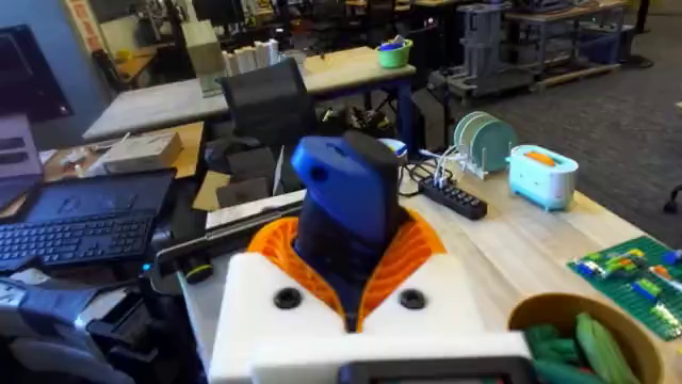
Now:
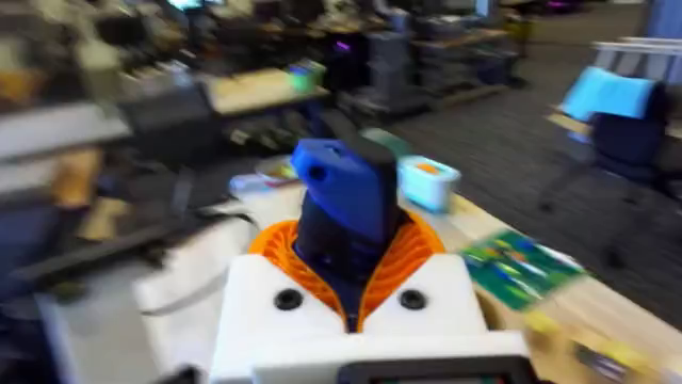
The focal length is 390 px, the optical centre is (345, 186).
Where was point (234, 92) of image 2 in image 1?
[323, 69]
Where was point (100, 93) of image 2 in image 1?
[201, 70]
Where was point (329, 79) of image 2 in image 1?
[417, 56]
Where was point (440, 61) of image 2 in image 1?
[540, 36]
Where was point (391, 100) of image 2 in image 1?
[484, 80]
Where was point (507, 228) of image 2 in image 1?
[642, 234]
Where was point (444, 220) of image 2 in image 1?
[561, 219]
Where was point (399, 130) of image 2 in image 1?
[490, 112]
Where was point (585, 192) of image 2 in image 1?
out of view
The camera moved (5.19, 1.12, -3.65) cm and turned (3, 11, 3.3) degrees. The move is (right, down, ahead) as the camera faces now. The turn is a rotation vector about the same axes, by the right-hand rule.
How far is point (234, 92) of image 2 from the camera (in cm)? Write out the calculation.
Match in image 1: (323, 69)
Lens distortion: small
Corrected for the turn = (323, 69) rotated by (-3, -11, -3.3) degrees = (241, 91)
Disparity in x = 241 - 234 = 7 px, too small to triangulate
Depth by eye ≈ 240.4 cm
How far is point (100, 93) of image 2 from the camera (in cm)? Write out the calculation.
Match in image 1: (201, 70)
Lens distortion: small
Corrected for the turn = (201, 70) rotated by (-3, -11, -3.3) degrees = (104, 93)
Disparity in x = 104 - 100 = 4 px, too small to triangulate
Depth by eye ≈ 206.0 cm
